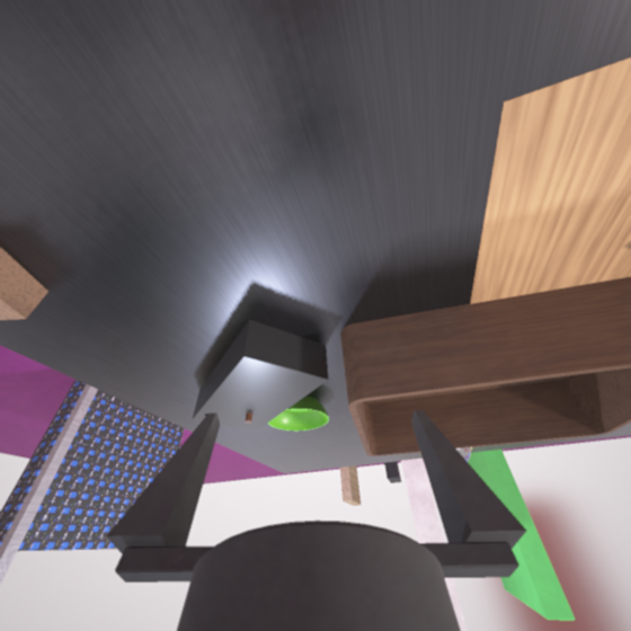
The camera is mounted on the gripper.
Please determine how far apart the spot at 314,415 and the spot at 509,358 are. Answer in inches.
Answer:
~11.4 inches
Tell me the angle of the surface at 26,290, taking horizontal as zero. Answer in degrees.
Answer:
~90°
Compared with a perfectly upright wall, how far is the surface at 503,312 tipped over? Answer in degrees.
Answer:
~0°
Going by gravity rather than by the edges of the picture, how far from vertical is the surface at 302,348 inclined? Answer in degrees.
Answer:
~0°
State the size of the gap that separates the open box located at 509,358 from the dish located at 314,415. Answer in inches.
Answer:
~1.8 inches
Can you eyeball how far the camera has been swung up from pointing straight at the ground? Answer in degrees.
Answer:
~50°
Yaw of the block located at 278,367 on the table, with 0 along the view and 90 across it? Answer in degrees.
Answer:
~34°
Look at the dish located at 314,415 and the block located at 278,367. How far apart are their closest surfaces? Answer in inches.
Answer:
~0.3 inches
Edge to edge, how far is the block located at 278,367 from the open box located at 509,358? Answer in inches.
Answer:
~0.7 inches
